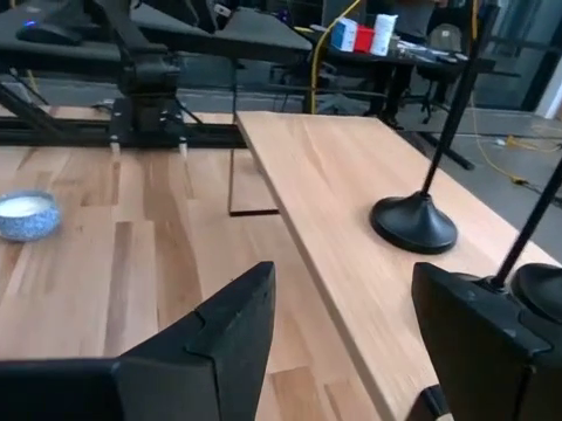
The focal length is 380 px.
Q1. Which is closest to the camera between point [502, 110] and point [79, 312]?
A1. Point [79, 312]

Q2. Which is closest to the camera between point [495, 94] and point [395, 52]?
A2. Point [395, 52]

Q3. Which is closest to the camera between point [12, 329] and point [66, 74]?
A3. Point [12, 329]

